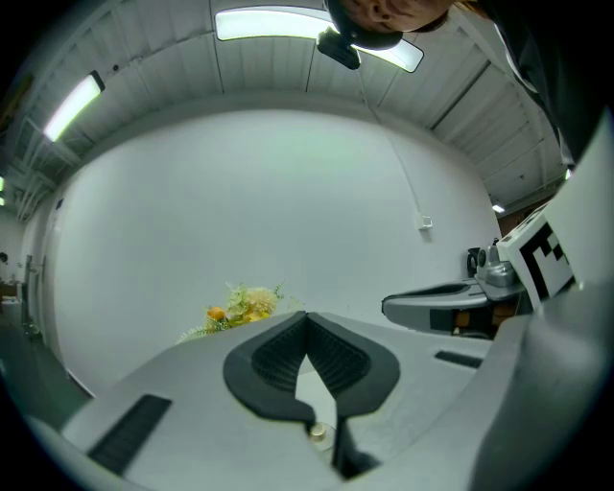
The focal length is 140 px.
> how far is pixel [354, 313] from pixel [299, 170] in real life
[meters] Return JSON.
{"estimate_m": 0.696}
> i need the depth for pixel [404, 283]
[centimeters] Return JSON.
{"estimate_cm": 59.7}
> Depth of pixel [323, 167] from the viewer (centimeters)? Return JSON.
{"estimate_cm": 69.0}
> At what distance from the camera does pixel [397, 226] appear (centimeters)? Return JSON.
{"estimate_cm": 66.4}
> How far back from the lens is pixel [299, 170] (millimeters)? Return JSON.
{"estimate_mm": 665}
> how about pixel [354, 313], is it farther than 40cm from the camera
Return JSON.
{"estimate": true}
